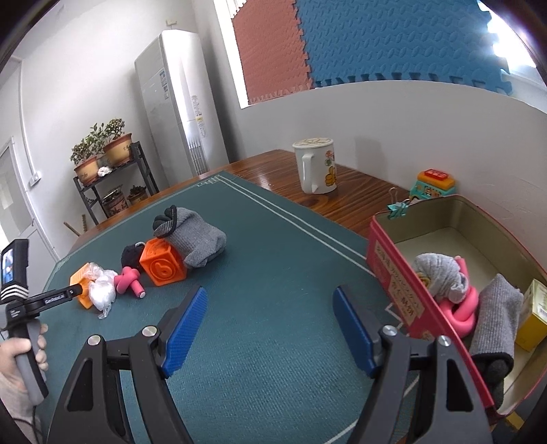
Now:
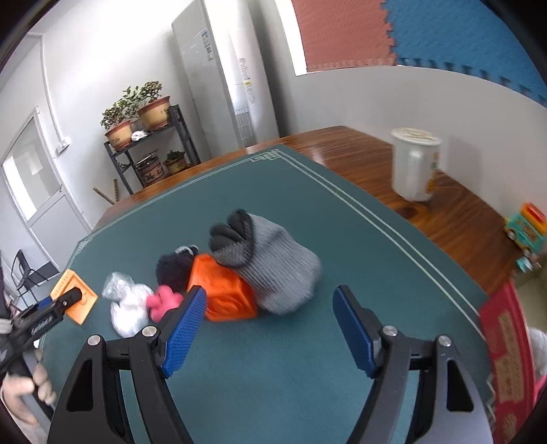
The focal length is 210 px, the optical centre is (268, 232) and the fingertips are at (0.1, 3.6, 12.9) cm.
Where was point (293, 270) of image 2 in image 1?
[202, 237]
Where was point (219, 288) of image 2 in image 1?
[158, 253]
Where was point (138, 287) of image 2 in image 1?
[108, 271]
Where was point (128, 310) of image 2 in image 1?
[101, 286]
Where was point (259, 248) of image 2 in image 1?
[180, 223]
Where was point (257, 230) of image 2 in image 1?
[179, 213]
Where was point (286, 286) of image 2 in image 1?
[198, 247]
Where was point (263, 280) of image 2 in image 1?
[183, 244]
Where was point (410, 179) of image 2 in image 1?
[306, 177]
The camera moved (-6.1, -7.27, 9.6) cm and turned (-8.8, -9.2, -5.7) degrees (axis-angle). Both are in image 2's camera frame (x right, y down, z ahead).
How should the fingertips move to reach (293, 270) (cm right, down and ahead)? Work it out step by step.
Match in image 1: (202, 237)
Lens distortion: small
With the camera's turn undone = (202, 237) rotated by (8.8, 9.2, 5.7) degrees = (239, 200)
Parallax in y = 200 - 270 = -70 px
Pixels from centre = 200 - 232 = -32 px
Depth = (focal length * move down - pixels from centre * move ahead) / parallax = (210 * (-7.27) - (-32) * 9.6) / (-70) = (-1526.7 - (-307.2)) / (-70) = -1219.5 / (-70) = 17.4 cm
Right of the camera = (x - centre x) * depth / focal length = (293 - 268) * 17.4 / 210 = 2.1 cm
Down from the camera = (y - centre y) * depth / focal length = (270 - 232) * 17.4 / 210 = 3.1 cm
From the fingertips = (right, down, depth) - fingertips = (2.1, 3.1, 17.4) - (0.1, 3.6, 12.9) = (2.0, -0.5, 4.5) cm
Is that point where the fingertips would close? no
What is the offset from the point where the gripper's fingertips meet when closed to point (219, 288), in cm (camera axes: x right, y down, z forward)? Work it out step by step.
Match in image 1: (158, 253)
Lens distortion: noticeable, but triangulation still works here
With the camera's turn undone = (158, 253) rotated by (8.8, 9.2, 5.7) degrees = (198, 212)
Parallax in y = 212 - 288 = -76 px
Pixels from centre = 212 - 232 = -20 px
Depth = (focal length * move down - pixels from centre * move ahead) / parallax = (210 * (-7.27) - (-20) * 9.6) / (-76) = (-1526.7 - (-192)) / (-76) = -1334.7 / (-76) = 17.6 cm
Right of the camera ≈ -4.2 cm
Down from the camera ≈ 4.9 cm
From the fingertips = (right, down, depth) - fingertips = (-4.2, 4.9, 17.6) - (0.1, 3.6, 12.9) = (-4.3, 1.3, 4.7) cm
Is that point where the fingertips would close? no
